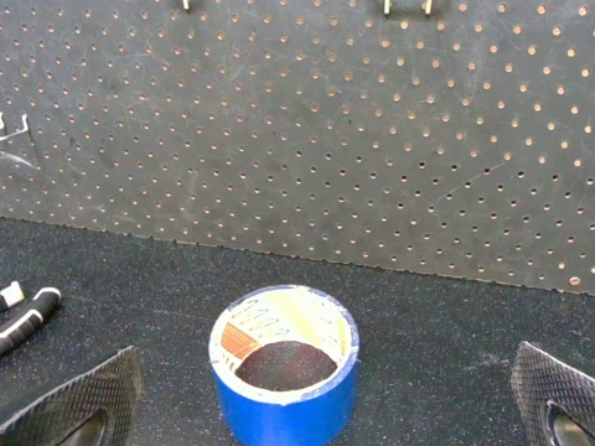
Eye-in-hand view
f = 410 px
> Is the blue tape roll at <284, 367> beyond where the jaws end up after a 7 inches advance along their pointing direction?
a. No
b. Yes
a.
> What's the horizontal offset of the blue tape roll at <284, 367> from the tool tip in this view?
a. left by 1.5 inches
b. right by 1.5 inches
a.
